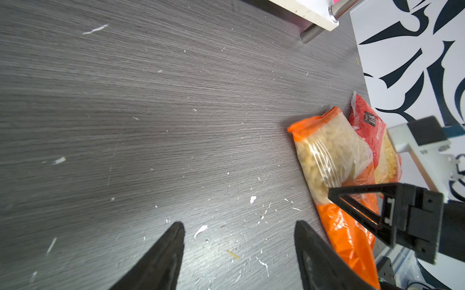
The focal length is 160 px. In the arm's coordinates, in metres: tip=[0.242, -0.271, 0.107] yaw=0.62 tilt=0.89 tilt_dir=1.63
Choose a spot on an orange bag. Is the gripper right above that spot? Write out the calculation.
Orange bag: pixel (335, 155)
Where the gripper would land: (187, 210)
Error right in the image: about 0.219 m
Error up in the image: about 0.065 m
Image right, in the arm's axes = (cos(yaw), sin(yaw)) = (cos(0.62), sin(0.62)) = (0.814, 0.581)
Image up, in the arm's axes = (-sin(yaw), cos(yaw)) = (-0.581, 0.814)
Move = error right * image right + error up * image up = 0.219 * (0.814, 0.581) + 0.065 * (-0.581, 0.814) = (0.141, 0.180) m
Goal = tip + move = (0.242, -0.271) + (0.141, 0.180) = (0.383, -0.091) m
Distance to move = sqrt(0.141^2 + 0.180^2) = 0.229 m
Lined up (within 0.02 m)? 0.229 >= 0.02, so no
